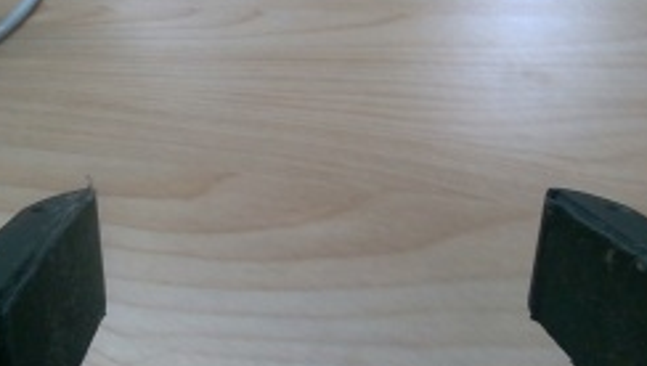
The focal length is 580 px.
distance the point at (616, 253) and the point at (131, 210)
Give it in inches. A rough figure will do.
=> Straight line: 6 inches.
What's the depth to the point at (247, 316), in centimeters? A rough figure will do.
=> Somewhere near 17 centimeters.
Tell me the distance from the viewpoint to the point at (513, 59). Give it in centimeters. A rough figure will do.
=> About 23 centimeters from the camera.
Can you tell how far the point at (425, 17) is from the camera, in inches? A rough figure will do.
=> Depth: 10 inches.
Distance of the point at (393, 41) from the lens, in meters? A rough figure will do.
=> That's 0.24 meters.
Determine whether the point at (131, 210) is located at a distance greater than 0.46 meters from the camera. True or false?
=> False.
